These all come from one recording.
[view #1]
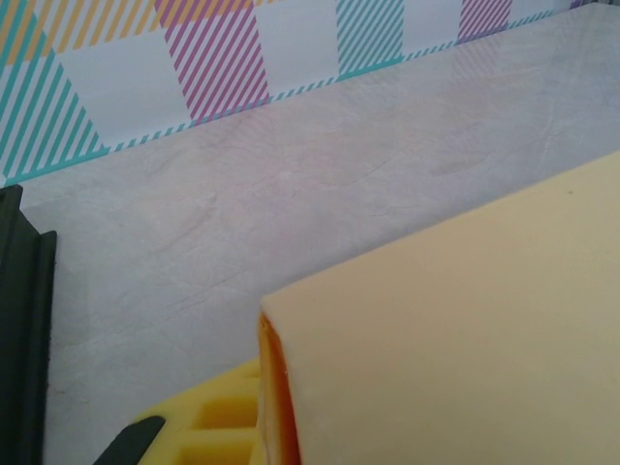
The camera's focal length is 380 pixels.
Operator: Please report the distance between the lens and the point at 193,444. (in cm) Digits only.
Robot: 5.5
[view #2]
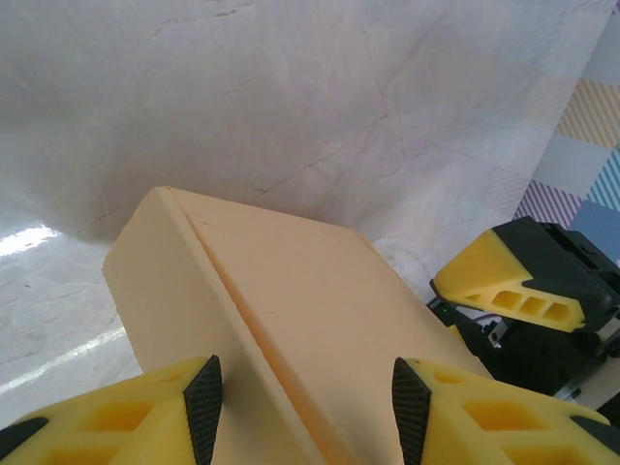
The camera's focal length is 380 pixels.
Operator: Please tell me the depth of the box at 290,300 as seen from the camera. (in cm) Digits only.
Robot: 12.8
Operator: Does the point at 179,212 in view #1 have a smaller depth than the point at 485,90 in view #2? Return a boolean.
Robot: True
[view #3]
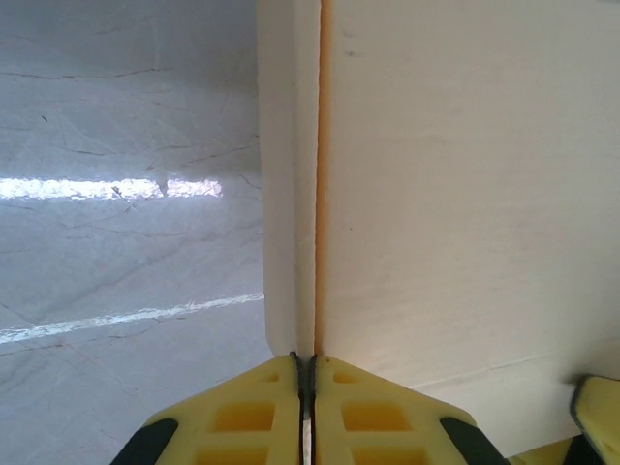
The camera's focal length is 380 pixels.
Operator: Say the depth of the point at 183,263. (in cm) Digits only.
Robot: 16.3
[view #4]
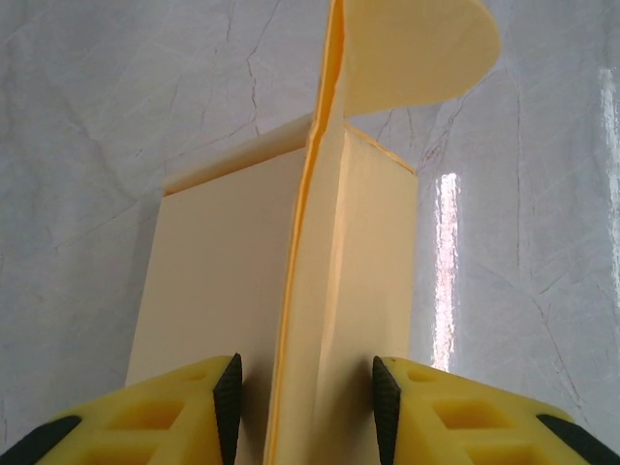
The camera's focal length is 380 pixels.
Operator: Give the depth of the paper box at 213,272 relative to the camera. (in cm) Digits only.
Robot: 11.4
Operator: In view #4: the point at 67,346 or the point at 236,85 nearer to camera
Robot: point at 67,346
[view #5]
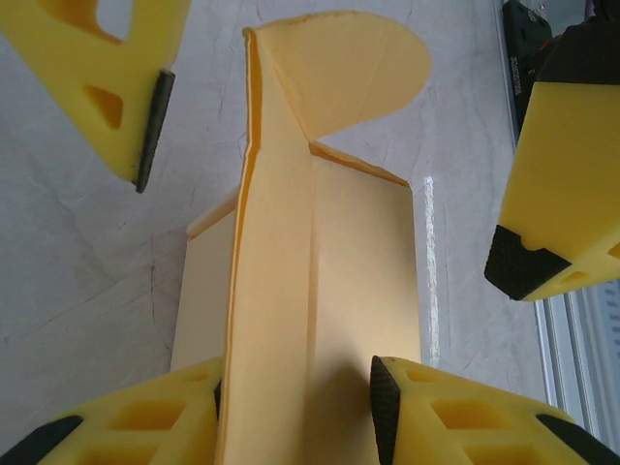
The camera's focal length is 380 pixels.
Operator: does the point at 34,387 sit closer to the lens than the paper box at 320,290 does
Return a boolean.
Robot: False
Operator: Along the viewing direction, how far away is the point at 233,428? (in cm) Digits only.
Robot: 6.1
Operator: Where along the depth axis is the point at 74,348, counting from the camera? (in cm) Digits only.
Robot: 15.1
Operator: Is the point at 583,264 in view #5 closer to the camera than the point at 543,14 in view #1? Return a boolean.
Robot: True
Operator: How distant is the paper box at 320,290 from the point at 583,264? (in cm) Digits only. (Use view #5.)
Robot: 6.2
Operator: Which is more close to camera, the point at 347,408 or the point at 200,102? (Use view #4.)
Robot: point at 347,408
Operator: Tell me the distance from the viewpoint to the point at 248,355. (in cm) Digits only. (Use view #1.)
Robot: 18.0
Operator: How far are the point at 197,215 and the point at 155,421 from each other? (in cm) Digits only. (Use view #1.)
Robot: 21.1
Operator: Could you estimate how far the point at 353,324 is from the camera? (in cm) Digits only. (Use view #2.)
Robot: 14.5
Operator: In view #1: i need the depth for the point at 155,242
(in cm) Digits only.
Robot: 24.6
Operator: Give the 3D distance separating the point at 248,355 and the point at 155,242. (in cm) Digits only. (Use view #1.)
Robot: 10.9
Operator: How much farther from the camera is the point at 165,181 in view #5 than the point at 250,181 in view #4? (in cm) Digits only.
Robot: 7.6
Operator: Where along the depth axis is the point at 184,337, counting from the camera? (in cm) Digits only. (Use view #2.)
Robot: 11.2
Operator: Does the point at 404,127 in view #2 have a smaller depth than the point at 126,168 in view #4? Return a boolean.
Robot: False
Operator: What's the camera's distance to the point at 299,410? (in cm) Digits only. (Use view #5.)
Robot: 7.4
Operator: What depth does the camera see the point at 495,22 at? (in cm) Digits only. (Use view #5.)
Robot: 38.6
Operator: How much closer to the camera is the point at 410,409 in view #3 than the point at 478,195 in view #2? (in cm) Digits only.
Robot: 39.0
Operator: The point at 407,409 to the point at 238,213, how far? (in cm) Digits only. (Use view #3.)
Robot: 11.4
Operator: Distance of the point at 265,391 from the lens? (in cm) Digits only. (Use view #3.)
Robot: 7.1
